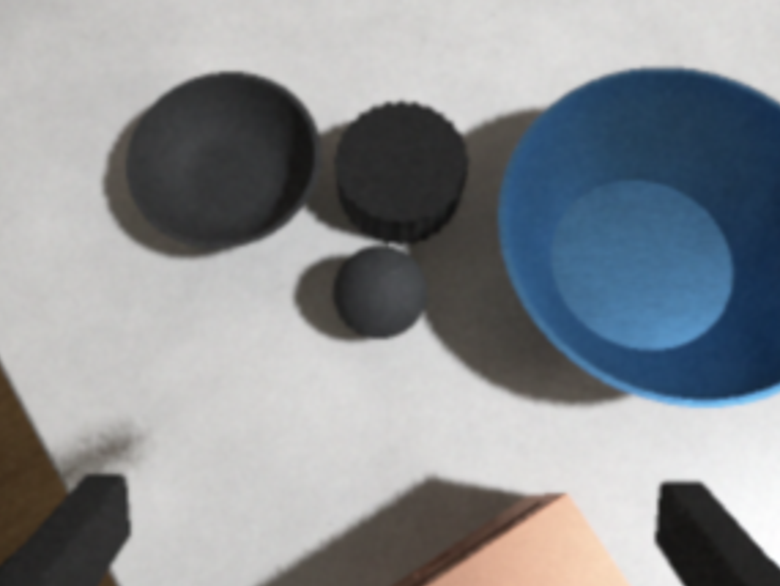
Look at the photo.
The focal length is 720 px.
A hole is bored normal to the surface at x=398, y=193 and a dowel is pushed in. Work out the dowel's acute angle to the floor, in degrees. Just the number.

90

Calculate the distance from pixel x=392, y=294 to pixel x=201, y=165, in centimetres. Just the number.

12

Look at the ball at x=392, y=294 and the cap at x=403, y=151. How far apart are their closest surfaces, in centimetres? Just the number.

1

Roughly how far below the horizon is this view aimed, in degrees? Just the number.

74

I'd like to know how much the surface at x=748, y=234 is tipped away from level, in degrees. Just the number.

51

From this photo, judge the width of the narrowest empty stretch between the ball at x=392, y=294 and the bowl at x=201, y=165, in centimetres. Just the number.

3

